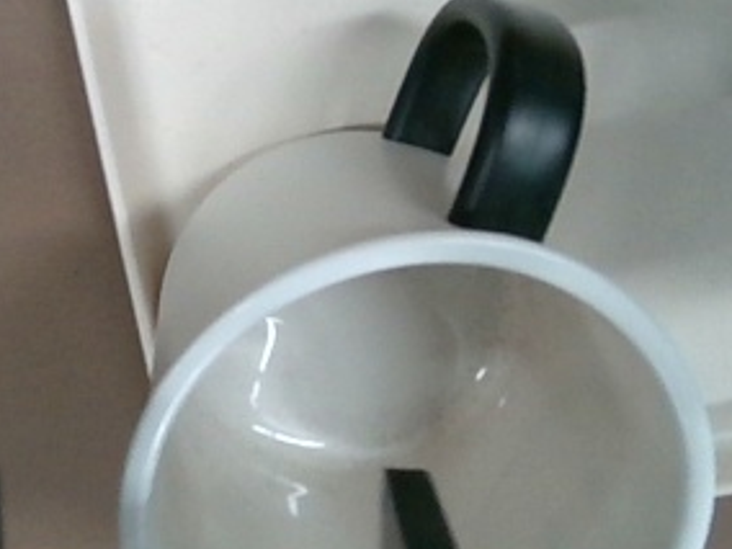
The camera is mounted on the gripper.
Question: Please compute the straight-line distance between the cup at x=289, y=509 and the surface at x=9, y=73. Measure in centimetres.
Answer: Approximately 11.7 cm.

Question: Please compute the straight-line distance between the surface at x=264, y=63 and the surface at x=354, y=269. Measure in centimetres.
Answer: Approximately 8.7 cm.

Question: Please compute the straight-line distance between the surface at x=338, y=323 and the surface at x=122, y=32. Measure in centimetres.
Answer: Approximately 8.6 cm.

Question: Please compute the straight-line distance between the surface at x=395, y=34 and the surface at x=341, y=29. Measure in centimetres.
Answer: Approximately 1.2 cm.

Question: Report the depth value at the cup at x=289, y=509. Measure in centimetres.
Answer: About 23.2 cm.

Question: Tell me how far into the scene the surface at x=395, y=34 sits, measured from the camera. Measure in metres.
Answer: The depth is 0.220 m.

